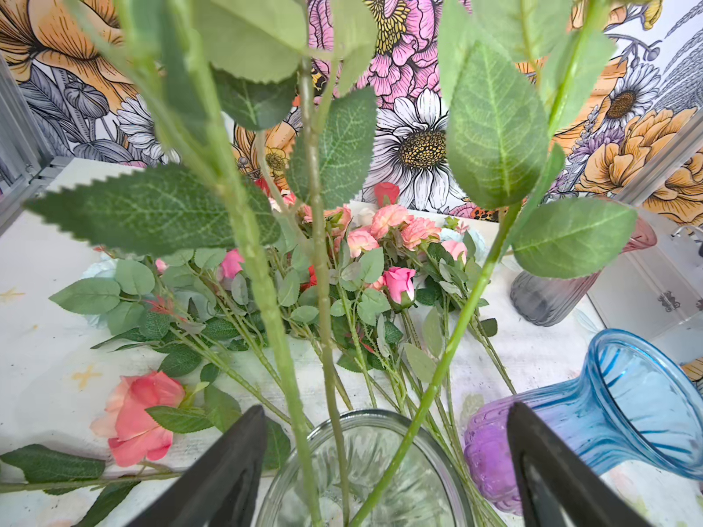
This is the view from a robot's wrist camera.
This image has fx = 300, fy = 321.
Query: How do I reposition the tool tip sideways and up or down so it's aimed at the blue vase near [609, 429]?
A: right: 154 mm; down: 109 mm B: left: 154 mm; up: 109 mm C: left: 154 mm; down: 109 mm D: right: 154 mm; up: 109 mm
Result: A: right: 154 mm; down: 109 mm
Query: How far in front of the end effector tip, along its axis, is the blue vase near [609, 429]?
A: 146 mm B: 72 mm
Result: B: 72 mm
